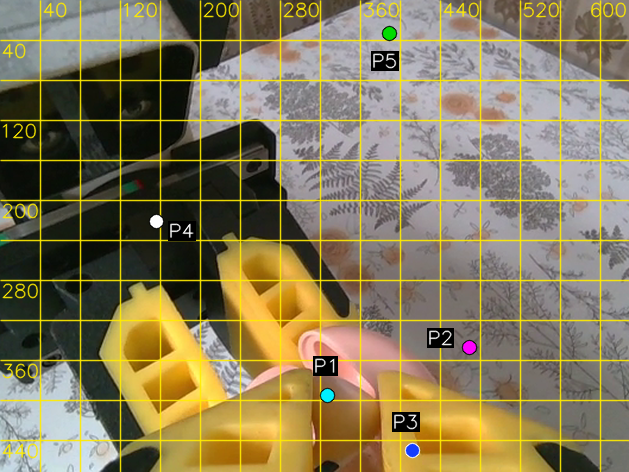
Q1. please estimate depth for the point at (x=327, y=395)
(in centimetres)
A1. Around 8.7 cm.

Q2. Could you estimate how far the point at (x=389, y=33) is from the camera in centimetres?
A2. 62.5 cm from the camera.

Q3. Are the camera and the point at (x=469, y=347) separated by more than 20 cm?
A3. Yes

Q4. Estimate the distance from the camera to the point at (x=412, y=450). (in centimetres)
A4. Around 6.3 cm.

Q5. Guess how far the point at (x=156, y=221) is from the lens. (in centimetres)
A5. 13.4 cm.

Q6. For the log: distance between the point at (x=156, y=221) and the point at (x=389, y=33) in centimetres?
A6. About 58.2 cm, straight-line.

